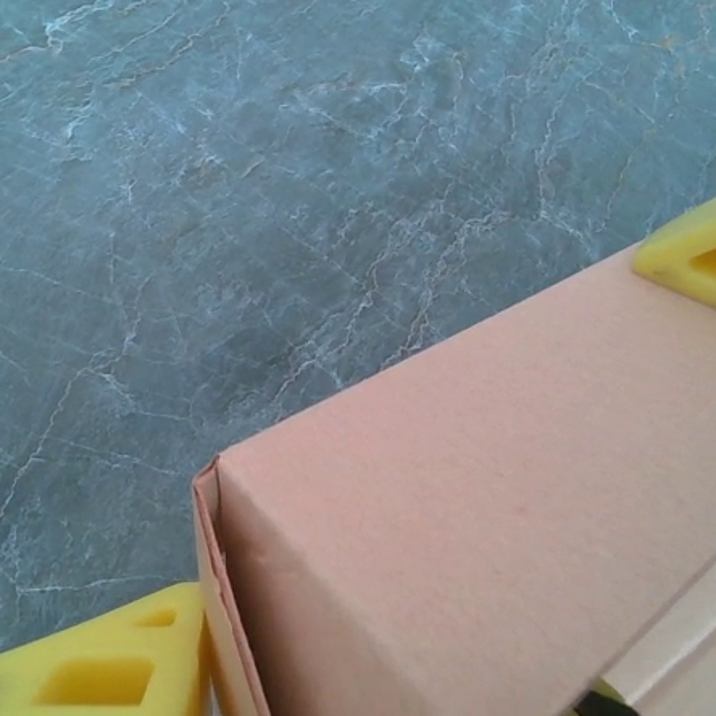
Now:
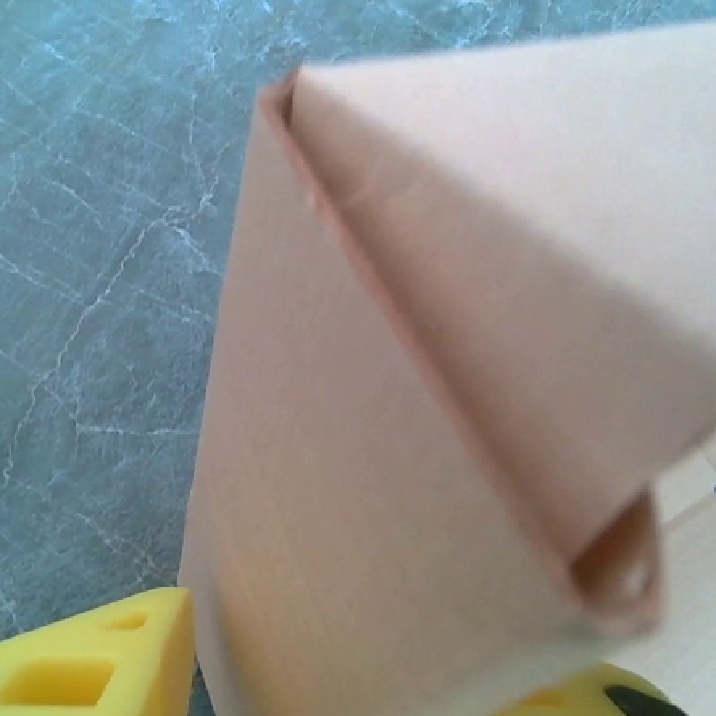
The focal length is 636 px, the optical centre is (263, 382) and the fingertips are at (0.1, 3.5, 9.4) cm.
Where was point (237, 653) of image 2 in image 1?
out of view
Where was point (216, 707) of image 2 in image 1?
out of view
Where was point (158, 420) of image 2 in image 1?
[95, 571]
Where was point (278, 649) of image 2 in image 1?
out of view
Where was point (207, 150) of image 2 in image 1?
[128, 288]
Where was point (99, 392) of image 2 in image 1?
[36, 552]
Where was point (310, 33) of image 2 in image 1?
[224, 148]
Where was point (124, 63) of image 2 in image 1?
[43, 211]
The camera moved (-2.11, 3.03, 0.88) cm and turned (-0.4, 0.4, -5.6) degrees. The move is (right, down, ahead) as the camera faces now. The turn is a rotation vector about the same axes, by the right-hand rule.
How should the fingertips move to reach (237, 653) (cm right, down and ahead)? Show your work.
Same point in image 1: out of view, so can't triangulate
Depth ≈ 9.1 cm
Right of the camera = (x − centre x) × depth ÷ focal length = (237 − 263) × 9.1 ÷ 636 = -0.4 cm
Down from the camera = (y − centre y) × depth ÷ focal length = (653 − 382) × 9.1 ÷ 636 = 3.9 cm
From the fingertips = (right, down, depth) − fingertips = (-0.4, 3.9, 9.1) − (0.1, 3.5, 9.4) = (-0.5, 0.4, -0.3) cm
Between the fingers? yes
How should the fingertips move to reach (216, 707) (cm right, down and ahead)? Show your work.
Same point in image 1: out of view, so can't triangulate
Depth ≈ 11.0 cm
Right of the camera = (x − centre x) × depth ÷ focal length = (216 − 263) × 11.0 ÷ 636 = -0.8 cm
Down from the camera = (y − centre y) × depth ÷ focal length = (707 − 382) × 11.0 ÷ 636 = 5.6 cm
From the fingertips = (right, down, depth) − fingertips = (-0.8, 5.6, 11.0) − (0.1, 3.5, 9.4) = (-0.9, 2.1, 1.6) cm
Between the fingers? no
